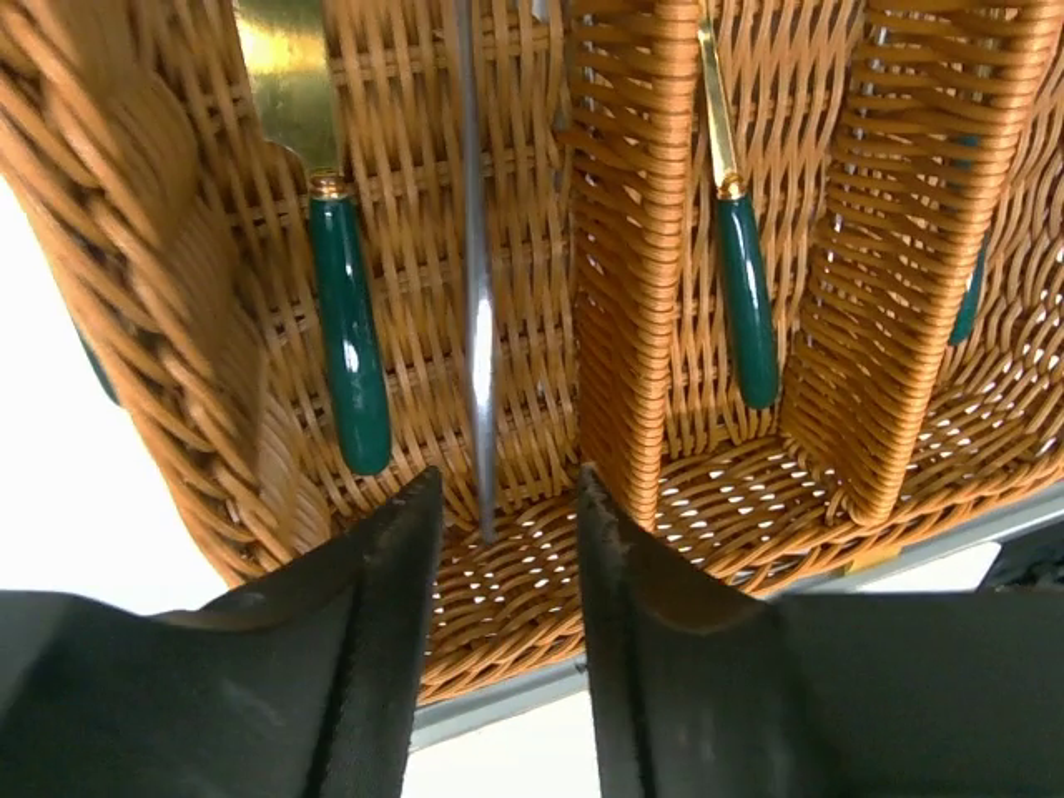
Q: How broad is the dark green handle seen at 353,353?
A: 1.2 centimeters
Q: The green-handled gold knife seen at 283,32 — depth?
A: 13.0 centimeters
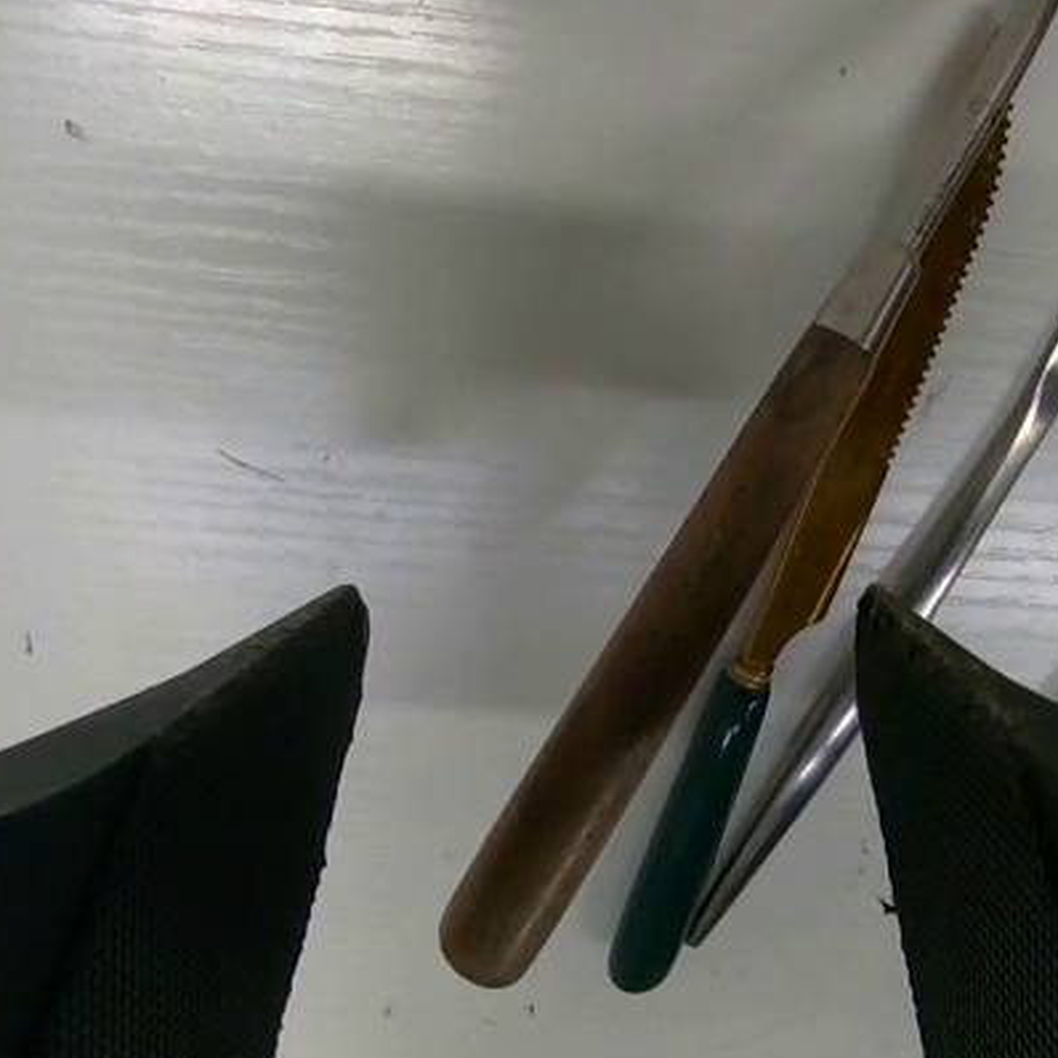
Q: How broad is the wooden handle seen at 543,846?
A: 1.3 centimeters
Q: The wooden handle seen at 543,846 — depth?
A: 13.9 centimeters
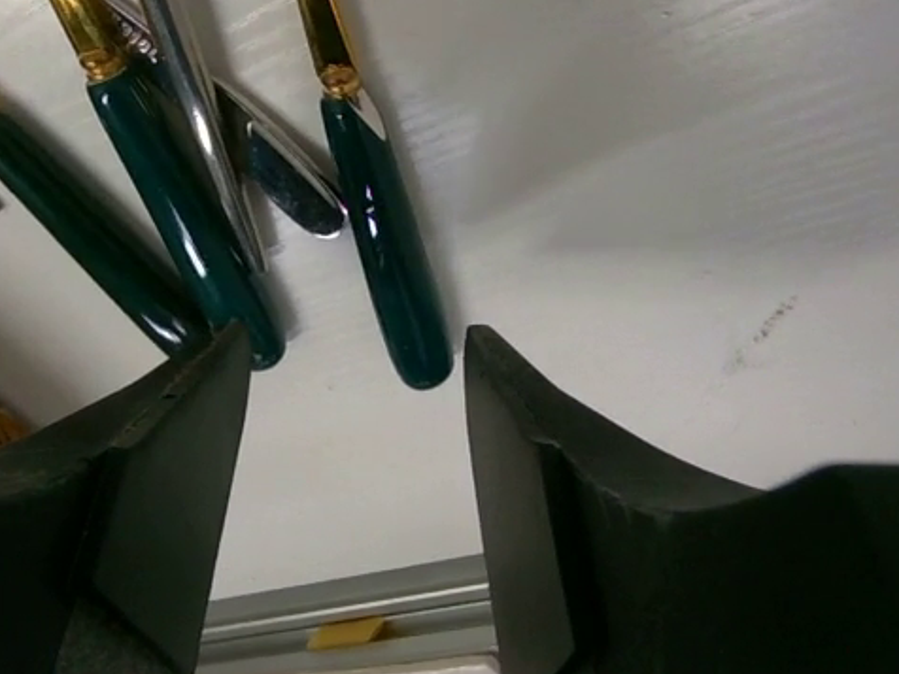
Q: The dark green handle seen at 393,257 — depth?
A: 16.3 centimeters
